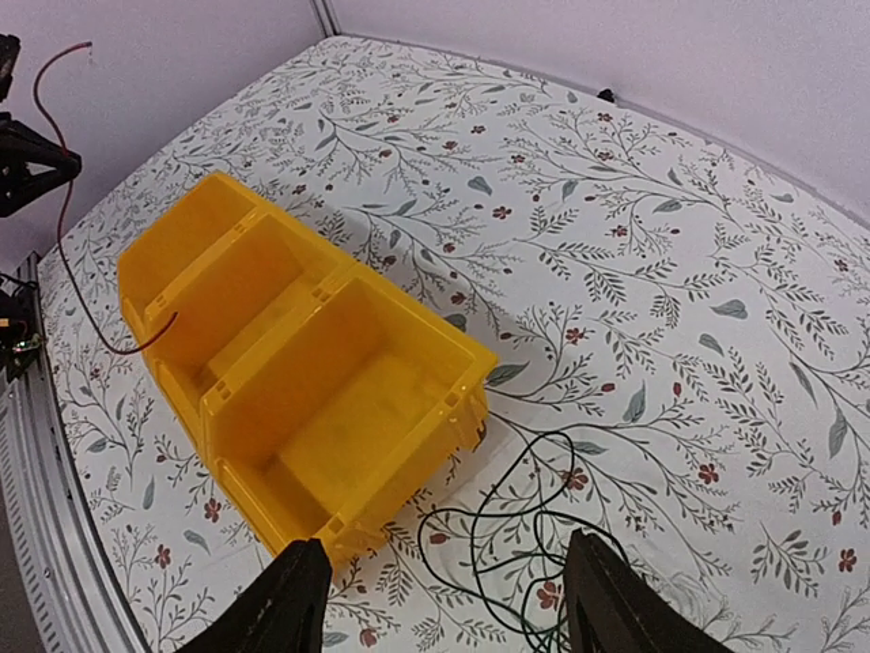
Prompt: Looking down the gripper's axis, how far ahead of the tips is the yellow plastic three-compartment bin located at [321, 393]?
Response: 21.0 cm.

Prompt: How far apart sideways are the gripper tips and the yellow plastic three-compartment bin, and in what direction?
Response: Left: 8.3 cm.

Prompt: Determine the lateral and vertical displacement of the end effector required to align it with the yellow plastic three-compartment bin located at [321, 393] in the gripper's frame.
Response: Left: 8.3 cm and down: 9.7 cm.

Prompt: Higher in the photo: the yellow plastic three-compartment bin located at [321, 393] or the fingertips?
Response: The yellow plastic three-compartment bin located at [321, 393].

